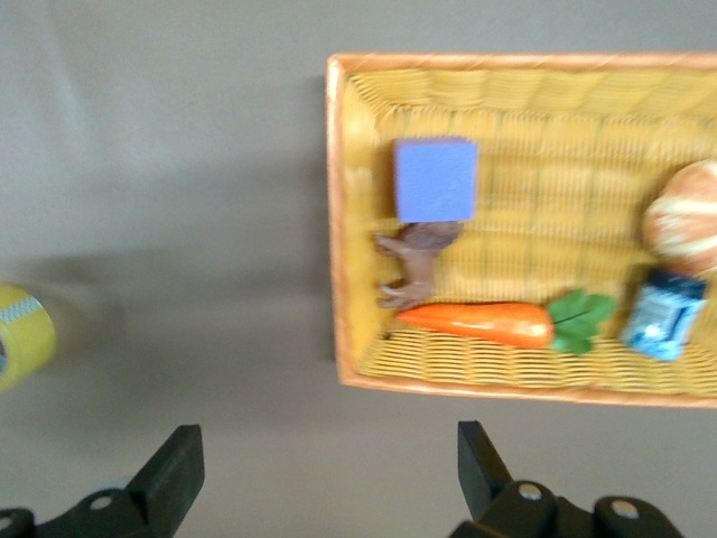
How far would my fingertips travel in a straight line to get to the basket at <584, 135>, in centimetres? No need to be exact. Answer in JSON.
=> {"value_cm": 35}
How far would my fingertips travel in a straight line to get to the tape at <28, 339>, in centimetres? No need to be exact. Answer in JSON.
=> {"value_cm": 44}
